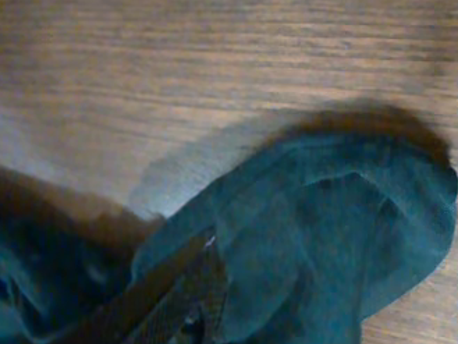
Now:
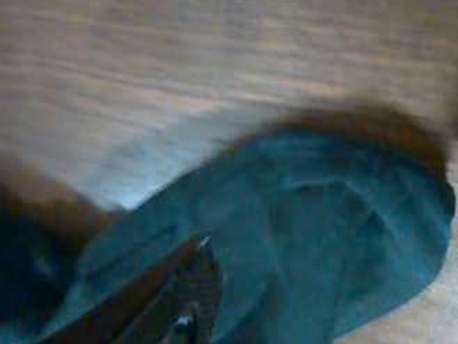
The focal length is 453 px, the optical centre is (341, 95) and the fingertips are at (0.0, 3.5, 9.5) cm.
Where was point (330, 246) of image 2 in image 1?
[351, 233]
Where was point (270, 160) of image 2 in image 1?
[292, 160]
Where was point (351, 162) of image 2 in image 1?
[364, 155]
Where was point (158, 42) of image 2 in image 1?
[185, 64]
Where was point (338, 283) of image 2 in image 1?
[362, 266]
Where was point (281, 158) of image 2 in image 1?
[302, 157]
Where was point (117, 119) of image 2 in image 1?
[154, 136]
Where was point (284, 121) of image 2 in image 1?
[302, 125]
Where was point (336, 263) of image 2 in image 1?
[358, 248]
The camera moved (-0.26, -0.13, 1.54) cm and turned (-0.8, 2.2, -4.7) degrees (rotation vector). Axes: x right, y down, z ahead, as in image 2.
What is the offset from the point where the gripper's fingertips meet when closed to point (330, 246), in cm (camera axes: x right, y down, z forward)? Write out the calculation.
Same point in image 1: (351, 233)
Lens distortion: small
Corrected for the turn = (351, 233) rotated by (0.8, -2.2, 4.7) degrees = (323, 226)
Disparity in y = 226 - 246 = -20 px
Pixels from centre = 226 - 95 = 131 px
Depth = (focal length × move down - pixels from centre × move ahead) / disparity = (453 × (-0.13) - 131 × 1.54) / (-20) = (-58.89 - 201.74) / (-20) = -260.63 / (-20) = 13.0 cm
Right of the camera = (x - centre x) × depth / focal length = (330 - 341) × 13.0 / 453 = -0.3 cm
Down from the camera = (y - centre y) × depth / focal length = (246 - 95) × 13.0 / 453 = 4.3 cm
Offset = (right, down, depth) - fingertips = (-0.3, 4.3, 13.0) - (0.0, 3.5, 9.5) = (-0.3, 0.8, 3.5) cm
If I closed now, would that point be between the fingertips? no
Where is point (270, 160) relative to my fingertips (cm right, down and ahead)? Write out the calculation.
Same point in image 1: (292, 160)
Lens distortion: small
Corrected for the turn = (292, 160) rotated by (0.8, -2.2, 4.7) degrees = (270, 149)
Disparity in y = 149 - 160 = -11 px
Pixels from centre = 149 - 95 = 54 px
Depth = (focal length × move down - pixels from centre × move ahead) / disparity = (453 × (-0.13) - 54 × 1.54) / (-11) = (-58.89 - 83.16) / (-11) = -142.05 / (-11) = 12.9 cm
Right of the camera = (x - centre x) × depth / focal length = (270 - 341) × 12.9 / 453 = -2.0 cm
Down from the camera = (y - centre y) × depth / focal length = (160 - 95) × 12.9 / 453 = 1.9 cm
Offset = (right, down, depth) - fingertips = (-2.0, 1.9, 12.9) - (0.0, 3.5, 9.5) = (-2.0, -1.6, 3.4) cm
If I closed now, would that point be between the fingertips? no
